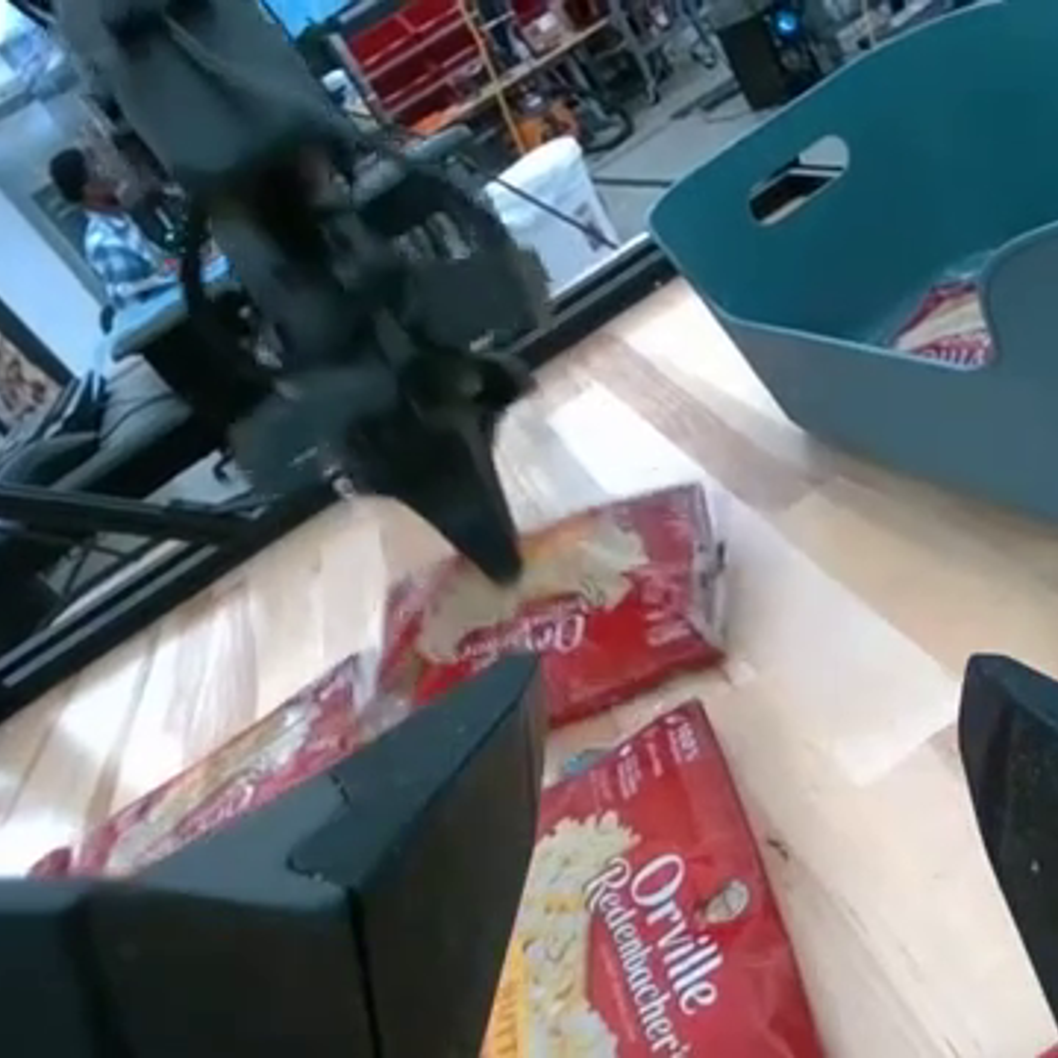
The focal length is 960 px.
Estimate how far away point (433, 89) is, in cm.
458.8
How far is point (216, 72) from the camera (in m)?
0.328
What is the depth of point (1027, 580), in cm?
30.3
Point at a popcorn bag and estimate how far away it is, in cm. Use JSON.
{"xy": [609, 606], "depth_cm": 37.5}
